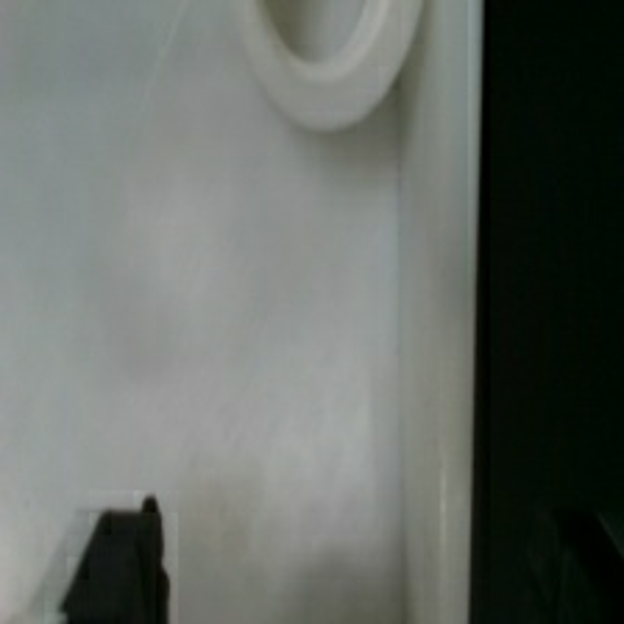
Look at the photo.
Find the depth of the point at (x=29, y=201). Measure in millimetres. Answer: 98 millimetres
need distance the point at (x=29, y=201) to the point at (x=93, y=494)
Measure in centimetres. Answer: 4.3 centimetres
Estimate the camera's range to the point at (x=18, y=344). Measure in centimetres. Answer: 10.3 centimetres
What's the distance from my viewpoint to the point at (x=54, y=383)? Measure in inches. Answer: 4.2 inches
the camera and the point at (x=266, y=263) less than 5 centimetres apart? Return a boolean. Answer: False
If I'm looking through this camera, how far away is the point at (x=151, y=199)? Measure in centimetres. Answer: 10.2 centimetres
